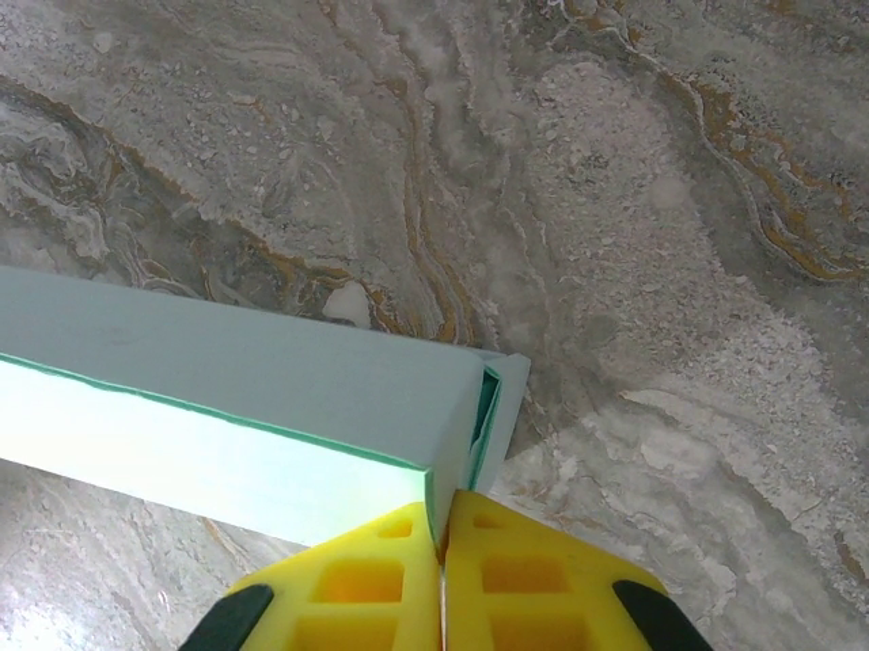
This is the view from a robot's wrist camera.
**Is the paper box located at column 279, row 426 less than 21 mm from the gripper's fingertips? Reply YES or NO.**
NO

